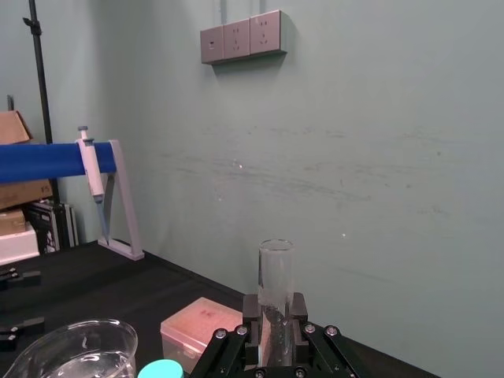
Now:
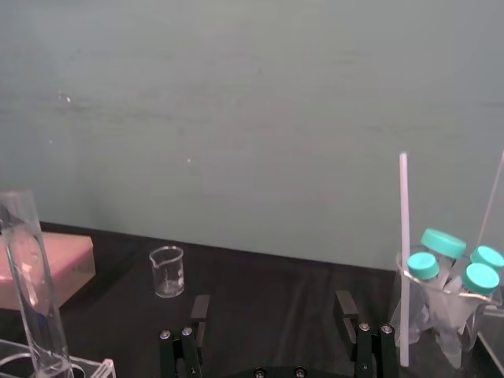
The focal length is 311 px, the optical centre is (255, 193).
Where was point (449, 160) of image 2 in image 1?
out of view
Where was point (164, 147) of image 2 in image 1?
[321, 219]
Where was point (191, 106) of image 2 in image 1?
[355, 183]
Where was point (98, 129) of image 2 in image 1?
[261, 194]
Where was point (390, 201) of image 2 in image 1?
out of view
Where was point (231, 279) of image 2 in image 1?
out of view
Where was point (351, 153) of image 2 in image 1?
out of view
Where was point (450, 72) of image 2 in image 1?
out of view
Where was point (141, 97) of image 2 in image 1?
[305, 170]
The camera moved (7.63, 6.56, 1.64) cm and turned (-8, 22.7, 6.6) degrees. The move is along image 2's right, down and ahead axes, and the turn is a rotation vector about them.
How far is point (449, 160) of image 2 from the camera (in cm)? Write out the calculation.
Same point in image 1: out of view, so can't triangulate
Depth by eye ≈ 61.9 cm
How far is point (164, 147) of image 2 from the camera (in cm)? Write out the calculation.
Same point in image 1: (321, 219)
Lens distortion: small
Without the rotation = (321, 219) rotated by (8, -22.7, -6.6) degrees = (196, 174)
Parallax in x = 196 - 164 = 32 px
Pixels from centre = 196 - 255 = -59 px
Depth = (focal length * move right - pixels from centre * move ahead) / parallax = (311 * 7.63 - (-59) * 1.64) / 32 = (2372.93 - (-96.76)) / 32 = 2469.69 / 32 = 77.2 cm
